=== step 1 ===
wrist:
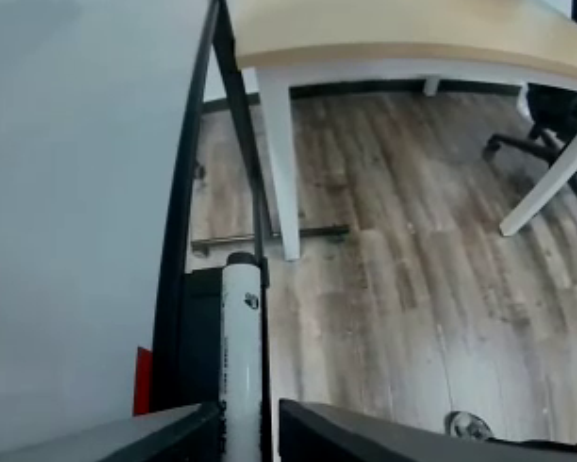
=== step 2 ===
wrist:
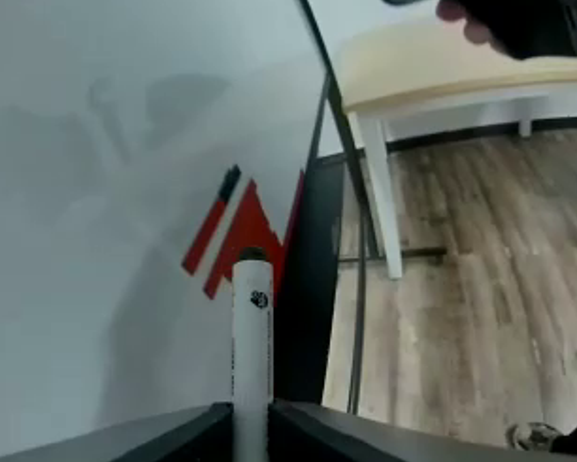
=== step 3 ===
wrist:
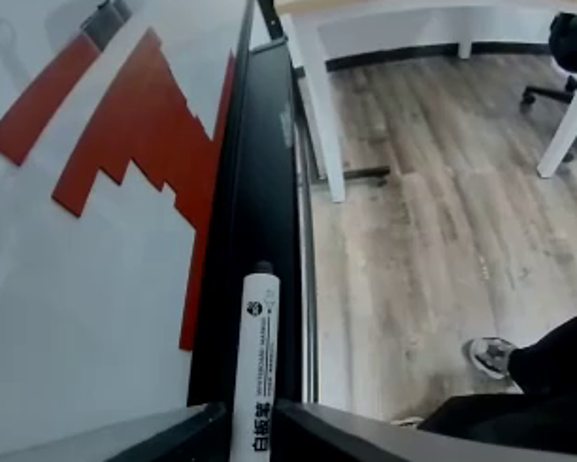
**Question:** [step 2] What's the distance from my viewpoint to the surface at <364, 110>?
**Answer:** 70.8 centimetres

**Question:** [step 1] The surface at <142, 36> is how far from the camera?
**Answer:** 13.2 centimetres

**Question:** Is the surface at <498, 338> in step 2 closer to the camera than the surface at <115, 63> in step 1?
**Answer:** no

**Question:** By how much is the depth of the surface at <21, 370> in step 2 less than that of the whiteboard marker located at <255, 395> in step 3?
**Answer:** 3.9 centimetres

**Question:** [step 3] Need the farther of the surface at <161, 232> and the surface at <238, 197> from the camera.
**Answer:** the surface at <238, 197>

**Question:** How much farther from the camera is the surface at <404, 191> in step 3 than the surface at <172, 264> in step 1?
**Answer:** 100.2 centimetres

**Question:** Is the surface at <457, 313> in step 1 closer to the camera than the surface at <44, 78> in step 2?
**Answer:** no

